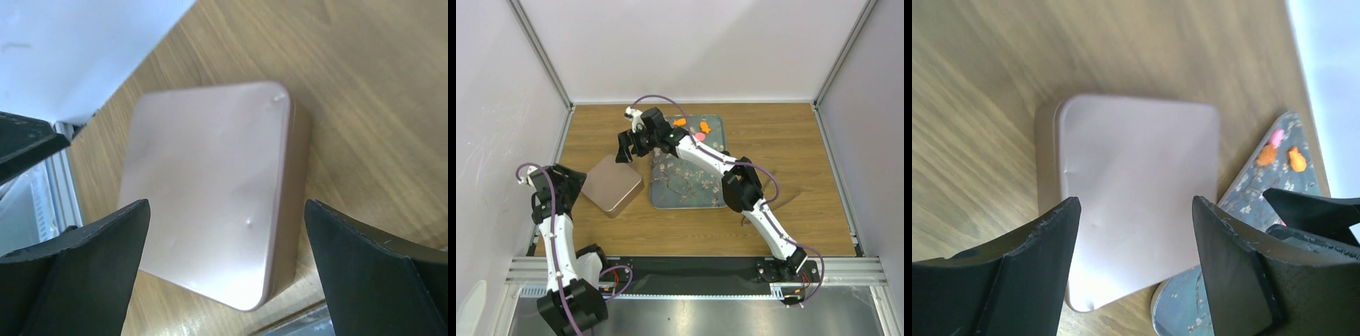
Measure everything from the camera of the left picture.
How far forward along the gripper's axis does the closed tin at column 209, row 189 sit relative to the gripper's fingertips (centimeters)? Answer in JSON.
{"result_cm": 5.0}
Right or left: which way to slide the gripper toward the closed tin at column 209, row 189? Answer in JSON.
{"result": "left"}
